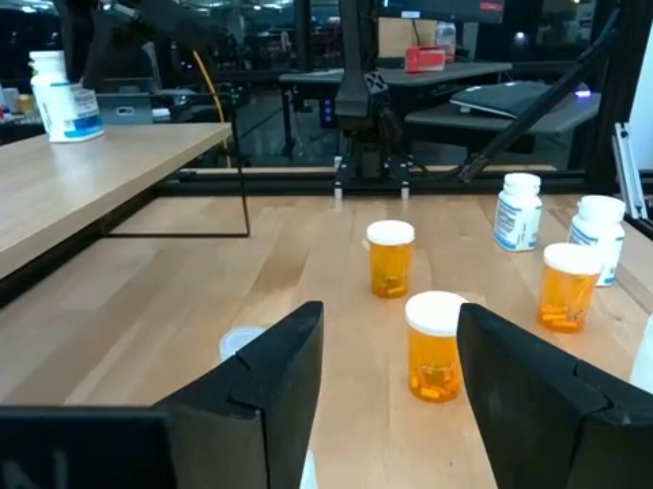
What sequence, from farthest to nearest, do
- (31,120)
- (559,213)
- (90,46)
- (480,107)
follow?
(31,120)
(480,107)
(559,213)
(90,46)

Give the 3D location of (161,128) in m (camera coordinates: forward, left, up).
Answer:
(0.505, 0.184, 0.130)

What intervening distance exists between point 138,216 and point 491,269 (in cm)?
51.5

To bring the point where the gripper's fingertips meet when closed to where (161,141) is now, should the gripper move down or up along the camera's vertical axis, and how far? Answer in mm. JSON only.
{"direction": "up", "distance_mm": 121}

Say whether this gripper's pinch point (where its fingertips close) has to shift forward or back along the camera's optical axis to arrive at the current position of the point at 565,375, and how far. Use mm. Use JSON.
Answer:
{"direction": "back", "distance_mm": 43}

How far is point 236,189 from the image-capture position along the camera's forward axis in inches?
29.73

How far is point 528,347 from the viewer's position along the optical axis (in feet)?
0.251

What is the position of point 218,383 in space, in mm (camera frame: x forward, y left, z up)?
(67, 16, -21)

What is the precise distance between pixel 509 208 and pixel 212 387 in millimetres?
499

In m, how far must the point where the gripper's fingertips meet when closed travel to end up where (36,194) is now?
0.282

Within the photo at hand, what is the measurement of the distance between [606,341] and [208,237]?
1.545ft

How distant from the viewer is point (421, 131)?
40.45 inches

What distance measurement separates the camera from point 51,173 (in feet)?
1.136

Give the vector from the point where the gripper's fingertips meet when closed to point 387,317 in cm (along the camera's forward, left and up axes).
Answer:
(29.7, -4.0, -4.7)

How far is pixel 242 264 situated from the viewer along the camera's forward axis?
1.711 ft

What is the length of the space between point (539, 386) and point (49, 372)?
1.298 ft

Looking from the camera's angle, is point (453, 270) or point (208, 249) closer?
point (453, 270)

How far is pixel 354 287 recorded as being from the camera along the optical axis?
0.459 metres

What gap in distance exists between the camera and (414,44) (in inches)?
50.57

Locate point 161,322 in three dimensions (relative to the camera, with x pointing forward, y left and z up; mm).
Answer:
(419, 153, -73)

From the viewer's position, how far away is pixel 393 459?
0.265 m

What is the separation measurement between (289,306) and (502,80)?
1243mm

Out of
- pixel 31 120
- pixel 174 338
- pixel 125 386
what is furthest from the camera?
pixel 31 120

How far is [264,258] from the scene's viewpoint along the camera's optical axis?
530mm

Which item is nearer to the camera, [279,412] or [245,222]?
[279,412]

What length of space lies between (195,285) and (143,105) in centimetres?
163.5

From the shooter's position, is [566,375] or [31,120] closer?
[566,375]
